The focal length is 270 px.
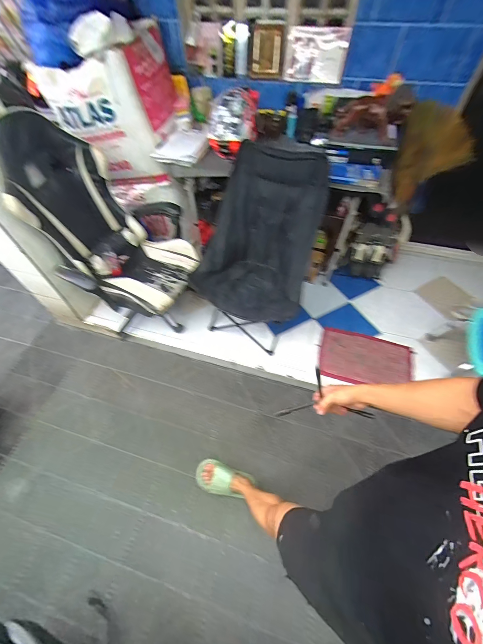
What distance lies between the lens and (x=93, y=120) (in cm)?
136.6

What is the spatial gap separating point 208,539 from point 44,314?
1752 mm

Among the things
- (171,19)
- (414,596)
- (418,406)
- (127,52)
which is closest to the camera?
(414,596)

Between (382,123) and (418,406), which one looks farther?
(382,123)

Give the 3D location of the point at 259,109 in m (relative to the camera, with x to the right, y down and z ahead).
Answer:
(0.106, -1.273, 1.609)

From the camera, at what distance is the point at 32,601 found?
106.8cm

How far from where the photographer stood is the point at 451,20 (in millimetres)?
1286

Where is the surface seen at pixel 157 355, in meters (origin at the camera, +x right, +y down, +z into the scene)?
(-0.540, 0.213, 1.725)

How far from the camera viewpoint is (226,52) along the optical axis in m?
1.571

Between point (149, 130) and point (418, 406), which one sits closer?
point (418, 406)

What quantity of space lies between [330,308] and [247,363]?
69.4 cm

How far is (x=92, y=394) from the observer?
5.174 ft

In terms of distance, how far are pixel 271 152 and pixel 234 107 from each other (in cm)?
29.0

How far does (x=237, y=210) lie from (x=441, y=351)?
1417 mm

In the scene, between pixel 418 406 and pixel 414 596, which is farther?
pixel 418 406

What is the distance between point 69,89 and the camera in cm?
129.8

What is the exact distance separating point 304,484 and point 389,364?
0.807m

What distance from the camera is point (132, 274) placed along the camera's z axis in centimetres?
150.8

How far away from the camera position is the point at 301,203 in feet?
4.591

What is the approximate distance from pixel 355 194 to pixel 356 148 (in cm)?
26.5

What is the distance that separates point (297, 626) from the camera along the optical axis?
102.3 centimetres

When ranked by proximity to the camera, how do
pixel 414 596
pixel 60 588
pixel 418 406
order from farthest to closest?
pixel 60 588 > pixel 418 406 > pixel 414 596

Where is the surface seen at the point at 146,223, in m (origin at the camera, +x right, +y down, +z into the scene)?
(-0.654, -0.678, 1.846)
